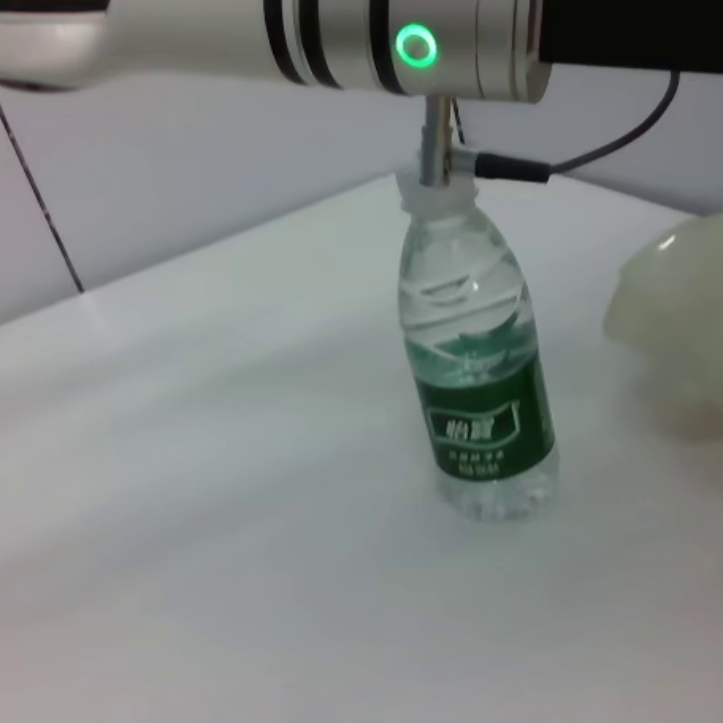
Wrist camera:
[request] The green label at (x=490, y=432): which way does the fruit plate at (x=692, y=297) have to move to get there, right or left?
A) left
B) right
[reply] A
[request] Is the bottle at (x=463, y=292) narrower than 30 millimeters or not?
A) No
B) Yes
[reply] A
[request] Which is it in the photo: is the fruit plate at (x=692, y=297) to the left or to the right of the bottle at (x=463, y=292)?
A) left
B) right
[reply] B
[request] The green label at (x=490, y=432) won't move. To reach it, does the fruit plate at (x=692, y=297) go up or down in the image?
A) down
B) up
[reply] A
